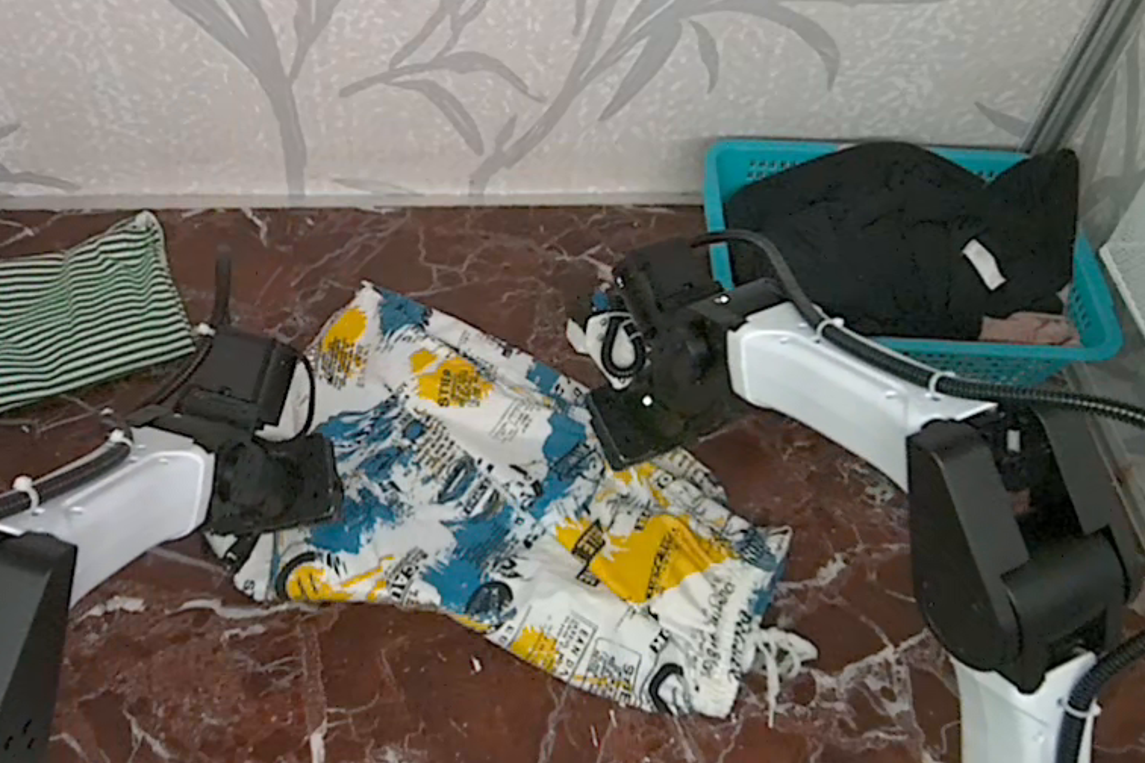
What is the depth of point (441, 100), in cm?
118.7
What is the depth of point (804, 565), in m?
0.968
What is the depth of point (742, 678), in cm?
86.5
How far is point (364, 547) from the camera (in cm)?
94.0
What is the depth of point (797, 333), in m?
0.697
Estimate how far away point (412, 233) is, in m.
1.226
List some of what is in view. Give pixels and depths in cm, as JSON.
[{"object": "green white striped shirt", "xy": [46, 323], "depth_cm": 110.3}]
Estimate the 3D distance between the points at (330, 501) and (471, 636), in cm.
16.4
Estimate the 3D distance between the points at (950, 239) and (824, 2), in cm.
26.1
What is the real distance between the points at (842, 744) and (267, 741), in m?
0.448
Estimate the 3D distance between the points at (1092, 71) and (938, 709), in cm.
65.2
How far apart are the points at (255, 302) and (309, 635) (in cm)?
37.0
